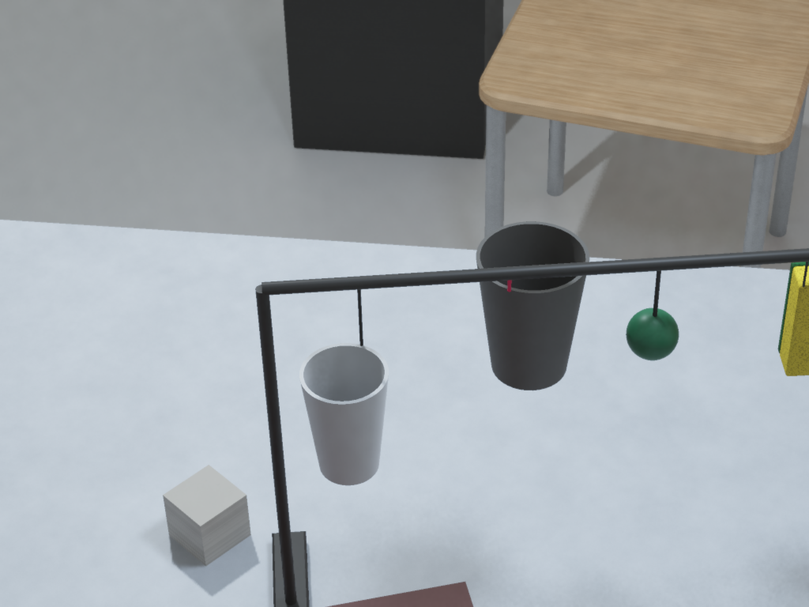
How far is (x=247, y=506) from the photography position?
5.247 feet

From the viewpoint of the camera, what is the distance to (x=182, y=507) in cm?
158.1

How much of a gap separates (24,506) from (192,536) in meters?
0.17

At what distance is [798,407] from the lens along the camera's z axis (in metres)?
1.73

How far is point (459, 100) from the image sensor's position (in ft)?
10.22

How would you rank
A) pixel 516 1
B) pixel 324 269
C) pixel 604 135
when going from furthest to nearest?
pixel 516 1 > pixel 604 135 > pixel 324 269

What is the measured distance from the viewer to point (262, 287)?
1316 mm

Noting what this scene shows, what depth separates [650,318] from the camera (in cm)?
136.4

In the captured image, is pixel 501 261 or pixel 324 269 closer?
pixel 501 261

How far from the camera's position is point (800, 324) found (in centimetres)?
138.0

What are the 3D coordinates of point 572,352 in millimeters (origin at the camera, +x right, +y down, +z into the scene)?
(165, 48, 1798)

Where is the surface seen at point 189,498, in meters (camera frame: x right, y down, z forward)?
(-0.187, 0.169, 1.588)

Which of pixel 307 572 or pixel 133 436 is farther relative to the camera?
pixel 133 436

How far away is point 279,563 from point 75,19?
2.20 meters

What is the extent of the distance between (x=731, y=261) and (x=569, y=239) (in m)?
0.13

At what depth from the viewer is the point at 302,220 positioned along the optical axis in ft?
10.07

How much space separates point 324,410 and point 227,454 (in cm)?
39.4
